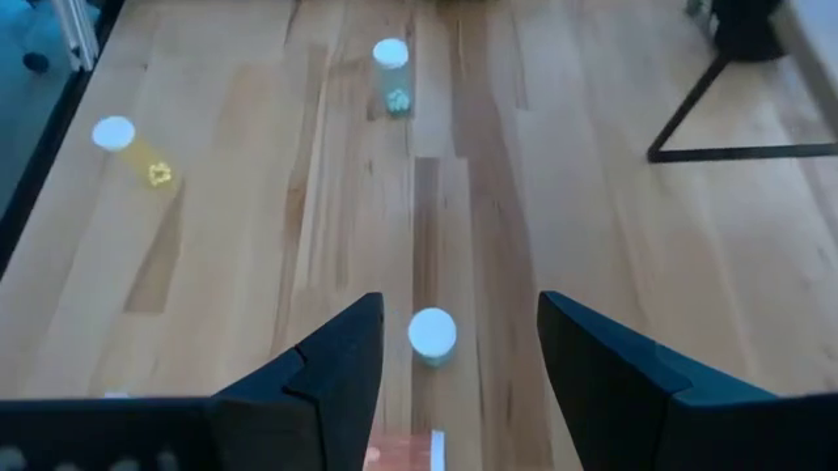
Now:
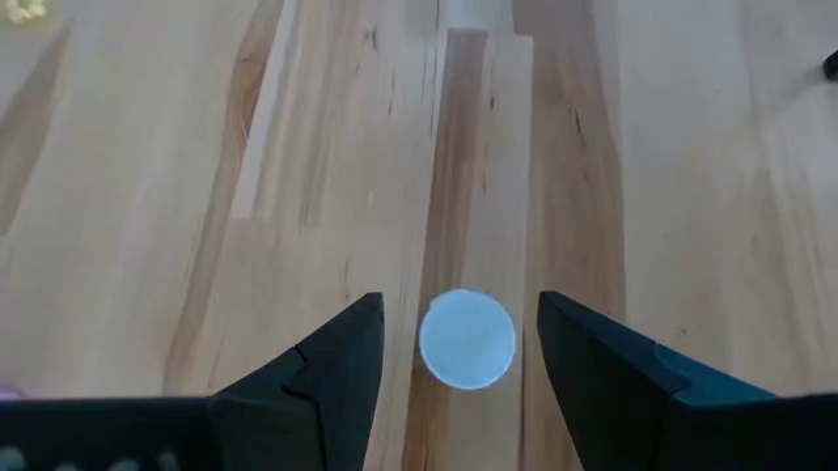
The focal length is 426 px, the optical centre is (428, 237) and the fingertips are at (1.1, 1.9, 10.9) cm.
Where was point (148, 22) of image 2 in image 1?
[231, 173]
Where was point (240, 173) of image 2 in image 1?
[297, 261]
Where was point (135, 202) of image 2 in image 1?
[235, 285]
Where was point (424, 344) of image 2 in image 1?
[411, 336]
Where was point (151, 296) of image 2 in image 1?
[251, 341]
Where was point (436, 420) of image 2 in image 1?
[428, 397]
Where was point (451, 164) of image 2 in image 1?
[424, 246]
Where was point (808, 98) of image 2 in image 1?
[642, 174]
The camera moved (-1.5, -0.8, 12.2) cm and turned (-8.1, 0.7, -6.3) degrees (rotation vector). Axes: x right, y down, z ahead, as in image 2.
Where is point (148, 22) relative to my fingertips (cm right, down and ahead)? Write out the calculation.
Match in image 1: (231, 173)
Lens distortion: small
Corrected for the turn = (231, 173) rotated by (8.1, -0.7, 6.3) degrees = (229, 86)
Parallax in x = 229 - 148 = 81 px
Pixels from centre = 229 - 428 = -199 px
Depth = (focal length * move right - pixels from centre * move ahead) / parallax = (426 * (-1.5) - (-199) * 12.2) / 81 = (-639 - (-2427.8)) / 81 = 1788.8 / 81 = 22.1 cm
Right of the camera: about -14.7 cm
Down from the camera: about -11.3 cm
From the fingertips = (right, down, depth) - fingertips = (-14.7, -11.3, 22.1) - (1.1, 1.9, 10.9) = (-15.8, -13.2, 11.2) cm
Would the fingertips close on that exact spot? no
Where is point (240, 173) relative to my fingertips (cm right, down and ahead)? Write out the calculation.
Match in image 1: (297, 261)
Lens distortion: small
Corrected for the turn = (297, 261) rotated by (8.1, -0.7, 6.3) degrees = (292, 186)
Parallax in x = 292 - 240 = 52 px
Pixels from centre = 292 - 428 = -136 px
Depth = (focal length * move right - pixels from centre * move ahead) / parallax = (426 * (-1.5) - (-136) * 12.2) / 52 = (-639 - (-1659.2)) / 52 = 1020.2 / 52 = 19.6 cm
Right of the camera = (x - centre x) * depth / focal length = (240 - 428) * 19.6 / 426 = -8.6 cm
Down from the camera = (y - centre y) * depth / focal length = (173 - 237) * 19.6 / 426 = -2.9 cm
From the fingertips = (right, down, depth) - fingertips = (-8.6, -2.9, 19.6) - (1.1, 1.9, 10.9) = (-9.7, -4.8, 8.7) cm
Would the fingertips close on that exact spot? no
